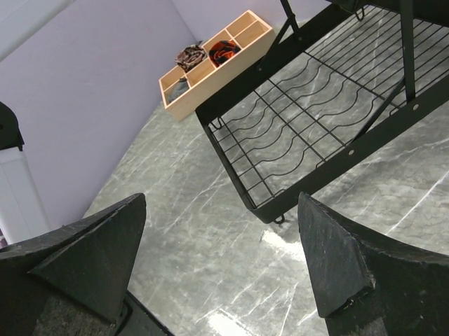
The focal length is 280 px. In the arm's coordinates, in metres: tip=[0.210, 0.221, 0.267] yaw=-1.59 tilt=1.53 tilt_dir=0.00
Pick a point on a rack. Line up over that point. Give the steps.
Rack: pixel (335, 90)
Where the gripper would land: (341, 295)
Error right in the picture ≈ 0.069 m (measured in the arm's xy plane; from this camera angle, the point appears left of the landing spot)
Error up in the picture ≈ 0.328 m
Picture right, in the arm's axes = (cos(yaw), sin(yaw)) = (cos(-1.59), sin(-1.59)) = (-0.019, -1.000)
Picture up, in the arm's axes = (-sin(yaw), cos(yaw)) = (1.000, -0.019)
Move = error right × picture right + error up × picture up = 0.069 × (-0.019, -1.000) + 0.328 × (1.000, -0.019) = (0.327, -0.075) m
New position = tip + move = (0.210, 0.221) + (0.327, -0.075) = (0.537, 0.146) m
Length of the move = √(0.327² + (-0.075)²) = 0.335 m
Lined up to begin with (within 0.02 m)? 0.335 ≥ 0.02, so no
